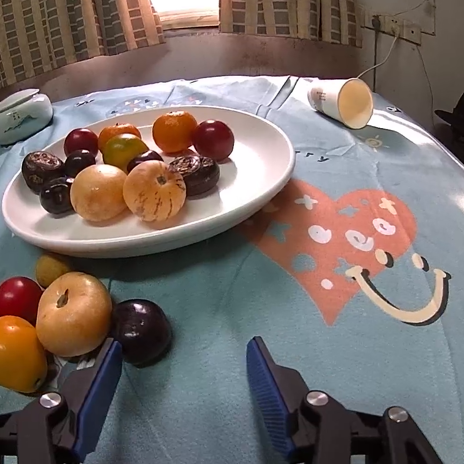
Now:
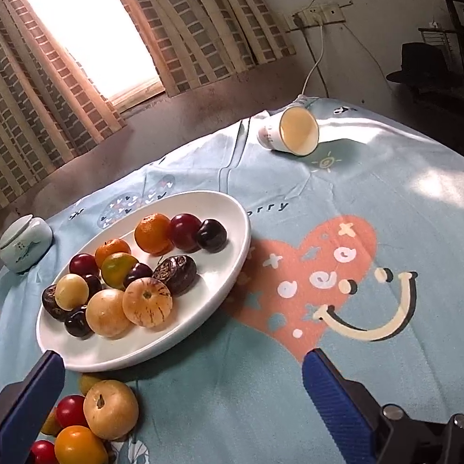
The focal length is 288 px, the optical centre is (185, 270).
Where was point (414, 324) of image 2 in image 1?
[443, 321]
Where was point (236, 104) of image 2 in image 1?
[282, 66]
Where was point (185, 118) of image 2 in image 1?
[225, 59]
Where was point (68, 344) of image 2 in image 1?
[37, 219]
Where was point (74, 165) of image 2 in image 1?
[95, 64]
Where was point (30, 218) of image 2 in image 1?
[35, 92]
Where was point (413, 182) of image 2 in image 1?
[456, 196]
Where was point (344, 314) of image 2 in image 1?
[378, 283]
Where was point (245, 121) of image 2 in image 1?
[294, 78]
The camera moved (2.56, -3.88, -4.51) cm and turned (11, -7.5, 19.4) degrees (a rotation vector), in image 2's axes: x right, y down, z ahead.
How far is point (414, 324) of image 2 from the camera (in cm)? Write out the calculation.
Match in image 1: (443, 321)
Lens distortion: too large to triangulate
Estimated depth ≈ 13.7 cm
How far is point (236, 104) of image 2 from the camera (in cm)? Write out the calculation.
Match in image 1: (282, 66)
Lens distortion: too large to triangulate
Estimated depth ≈ 93.9 cm
